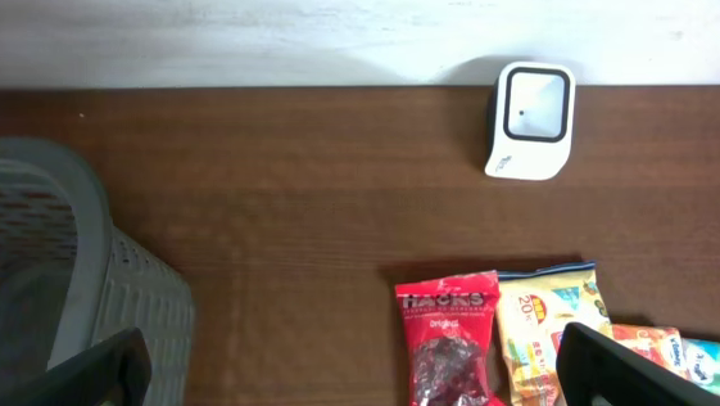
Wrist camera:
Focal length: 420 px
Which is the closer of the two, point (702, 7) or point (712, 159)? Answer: Looks like point (702, 7).
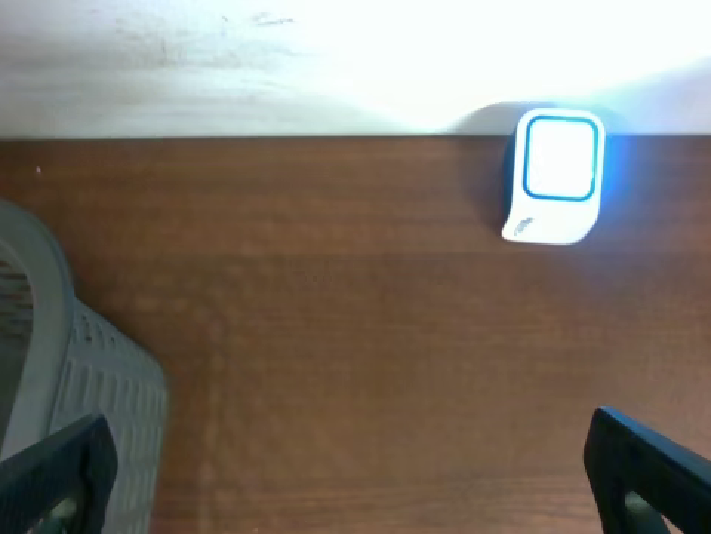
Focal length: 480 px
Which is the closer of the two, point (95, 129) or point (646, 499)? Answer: Looks like point (646, 499).
